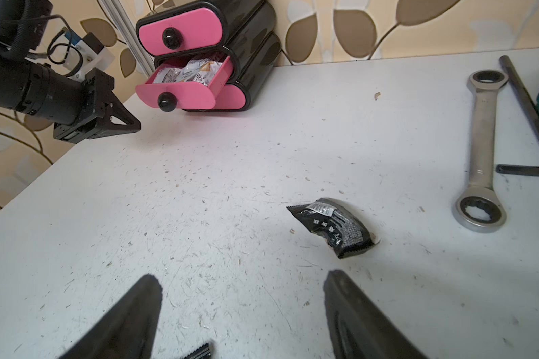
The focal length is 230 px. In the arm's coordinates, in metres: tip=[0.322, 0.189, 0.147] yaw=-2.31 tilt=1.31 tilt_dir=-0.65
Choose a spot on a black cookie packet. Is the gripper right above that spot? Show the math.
Black cookie packet: pixel (328, 220)
Spot straight below the gripper: (294, 356)
Error right in the image ≈ 0.054 m
Error up in the image ≈ 0.090 m
Image right, in the arm's axes = (cos(yaw), sin(yaw)) = (cos(-2.31), sin(-2.31)) = (-0.674, -0.739)
Image up, in the arm's axes = (-sin(yaw), cos(yaw)) = (0.739, -0.674)
Move = error right × image right + error up × image up = 0.054 × (-0.674, -0.739) + 0.090 × (0.739, -0.674) = (0.030, -0.101) m
Goal = tip + move = (0.322, 0.189) + (0.030, -0.101) = (0.352, 0.088) m
Distance to move = √(0.030² + (-0.101)²) = 0.105 m
Lined up (within 0.02 m)? 0.105 ≥ 0.02, so no
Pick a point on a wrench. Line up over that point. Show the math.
Wrench: pixel (486, 81)
Spot straight below the gripper: (294, 356)
Error right in the image ≈ 0.299 m
Error up in the image ≈ 0.251 m
Image right, in the arm's axes = (cos(yaw), sin(yaw)) = (cos(-2.31), sin(-2.31)) = (-0.674, -0.739)
Image up, in the arm's axes = (-sin(yaw), cos(yaw)) = (0.739, -0.674)
Move = error right × image right + error up × image up = 0.299 × (-0.674, -0.739) + 0.251 × (0.739, -0.674) = (-0.016, -0.390) m
Goal = tip + move = (0.322, 0.189) + (-0.016, -0.390) = (0.306, -0.201) m
Distance to move = √((-0.016)² + (-0.390)²) = 0.390 m
Already lined up (within 0.02 m)? 0.390 ≥ 0.02, so no
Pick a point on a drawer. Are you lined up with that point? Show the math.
Drawer: pixel (193, 95)
Spot straight below the gripper: (294, 356)
Error right in the image ≈ -0.105 m
Error up in the image ≈ 0.328 m
Image right, in the arm's axes = (cos(yaw), sin(yaw)) = (cos(-2.31), sin(-2.31)) = (-0.674, -0.739)
Image up, in the arm's axes = (-sin(yaw), cos(yaw)) = (0.739, -0.674)
Move = error right × image right + error up × image up = -0.105 × (-0.674, -0.739) + 0.328 × (0.739, -0.674) = (0.313, -0.143) m
Goal = tip + move = (0.322, 0.189) + (0.313, -0.143) = (0.635, 0.046) m
Distance to move = √(0.313² + (-0.143)²) = 0.344 m
Lined up (within 0.02 m)? 0.344 ≥ 0.02, so no
